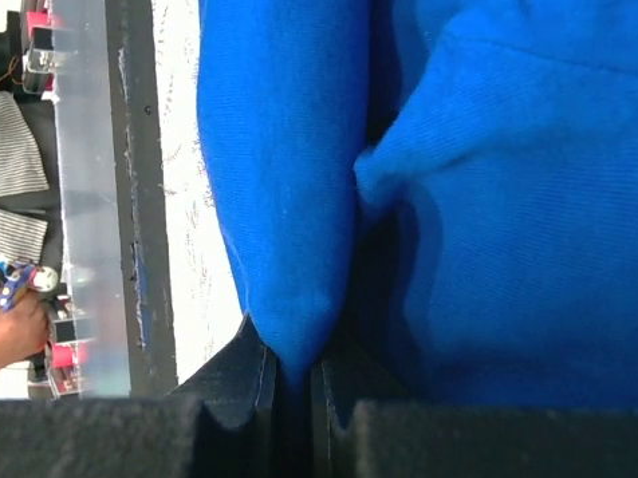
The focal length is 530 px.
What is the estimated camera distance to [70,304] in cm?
75.3

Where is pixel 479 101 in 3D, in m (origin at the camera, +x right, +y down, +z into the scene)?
(0.028, -0.024, 0.094)

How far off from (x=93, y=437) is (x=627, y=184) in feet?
0.271

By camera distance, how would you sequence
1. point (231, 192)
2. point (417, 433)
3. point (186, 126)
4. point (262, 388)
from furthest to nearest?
point (186, 126) → point (231, 192) → point (262, 388) → point (417, 433)

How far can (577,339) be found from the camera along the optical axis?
0.092 meters

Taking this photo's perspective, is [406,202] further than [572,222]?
Yes

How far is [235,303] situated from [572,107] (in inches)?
6.35

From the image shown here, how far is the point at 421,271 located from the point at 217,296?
0.140m

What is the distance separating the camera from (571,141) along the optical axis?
8.6cm

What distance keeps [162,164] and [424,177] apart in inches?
8.56

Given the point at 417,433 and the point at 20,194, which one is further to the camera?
the point at 20,194

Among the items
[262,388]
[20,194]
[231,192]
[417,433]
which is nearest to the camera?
[417,433]

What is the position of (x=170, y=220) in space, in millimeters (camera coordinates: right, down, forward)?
(-82, -10, 289)

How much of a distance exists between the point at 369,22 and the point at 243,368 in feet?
0.262

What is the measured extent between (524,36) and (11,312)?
953 mm

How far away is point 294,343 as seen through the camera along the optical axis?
10.2 cm

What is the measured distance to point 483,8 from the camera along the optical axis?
9.6cm

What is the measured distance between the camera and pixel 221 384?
0.274ft

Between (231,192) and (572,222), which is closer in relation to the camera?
(572,222)

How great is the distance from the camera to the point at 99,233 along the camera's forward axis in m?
0.489

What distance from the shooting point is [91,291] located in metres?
0.569

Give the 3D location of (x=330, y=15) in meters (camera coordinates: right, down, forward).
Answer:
(0.002, -0.047, 0.110)

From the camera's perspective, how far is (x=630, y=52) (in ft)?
0.257
